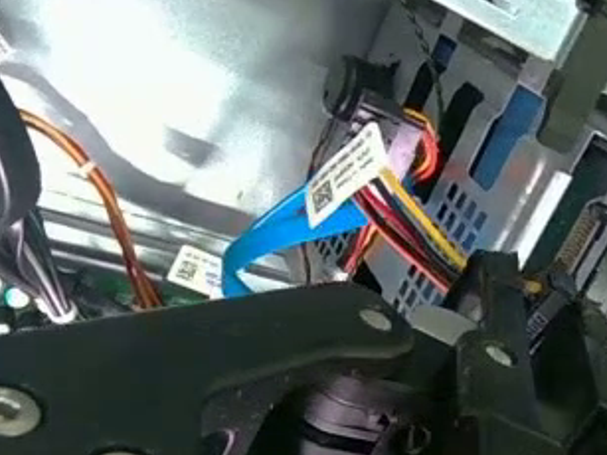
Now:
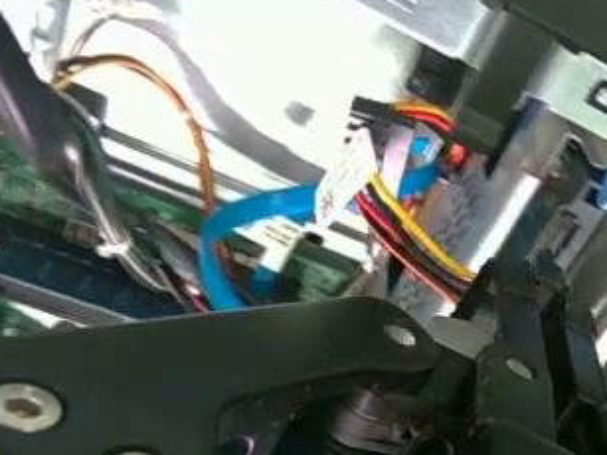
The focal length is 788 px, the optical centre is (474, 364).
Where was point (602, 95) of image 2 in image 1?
out of view
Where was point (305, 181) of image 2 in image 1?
[210, 224]
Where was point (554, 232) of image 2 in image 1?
[586, 225]
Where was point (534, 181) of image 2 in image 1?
[565, 176]
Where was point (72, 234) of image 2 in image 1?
out of view
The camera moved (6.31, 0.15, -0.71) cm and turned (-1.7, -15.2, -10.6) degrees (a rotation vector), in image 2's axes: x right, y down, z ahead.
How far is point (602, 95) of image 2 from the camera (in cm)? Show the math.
Match in image 1: out of view, so can't triangulate
Depth by eye: about 14.4 cm
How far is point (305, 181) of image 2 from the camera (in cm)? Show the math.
Match in image 1: (210, 224)
Lens distortion: small
With the camera's turn undone = (210, 224) rotated by (1.7, 15.2, 10.6) degrees = (457, 181)
Disparity in x = 457 - 305 = 152 px
Pixels from centre = 457 - 474 = -17 px
Depth = (focal length * move right - pixels from centre * move ahead) / disparity = (788 * 6.31 - (-17) * (-0.71)) / 152 = (4972.28 - 12.07) / 152 = 4960.21 / 152 = 32.6 cm
